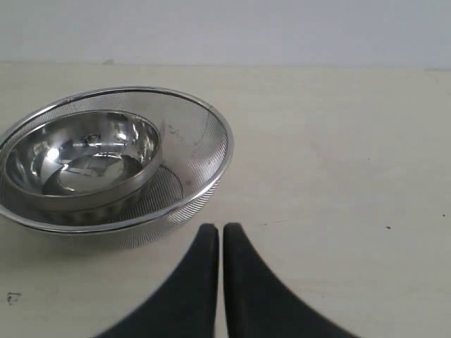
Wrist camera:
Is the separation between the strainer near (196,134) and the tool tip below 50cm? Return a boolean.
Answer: true
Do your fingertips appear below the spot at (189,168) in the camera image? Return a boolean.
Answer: true
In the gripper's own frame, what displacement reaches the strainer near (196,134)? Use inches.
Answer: 1.1 left / 1.3 down / 9.6 forward
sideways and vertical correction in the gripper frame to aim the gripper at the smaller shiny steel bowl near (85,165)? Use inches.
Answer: 5.0 left / 2.0 down
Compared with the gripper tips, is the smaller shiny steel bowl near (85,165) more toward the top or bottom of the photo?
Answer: top
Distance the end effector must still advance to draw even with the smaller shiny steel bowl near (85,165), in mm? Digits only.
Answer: 202
